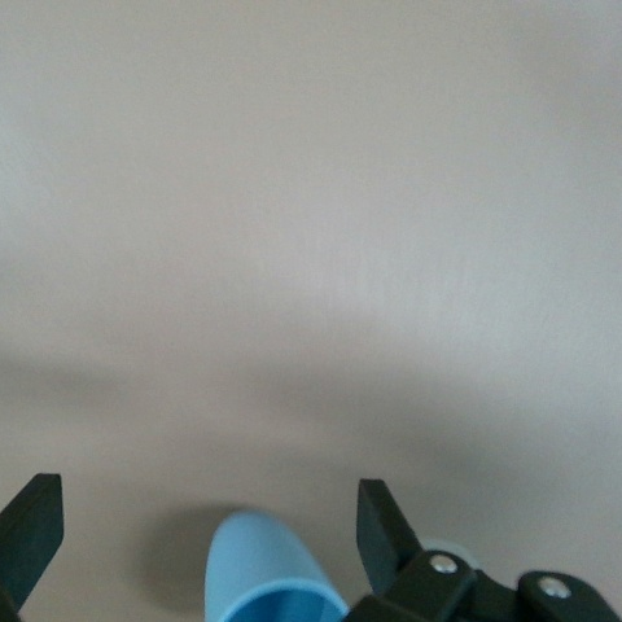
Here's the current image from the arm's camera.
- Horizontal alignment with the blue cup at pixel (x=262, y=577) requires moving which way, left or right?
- Right
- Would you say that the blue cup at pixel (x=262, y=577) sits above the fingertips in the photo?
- No
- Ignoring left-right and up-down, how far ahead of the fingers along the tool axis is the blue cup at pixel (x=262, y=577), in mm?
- 92mm
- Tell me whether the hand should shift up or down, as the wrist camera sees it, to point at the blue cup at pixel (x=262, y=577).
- Down
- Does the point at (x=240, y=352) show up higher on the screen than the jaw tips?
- Yes
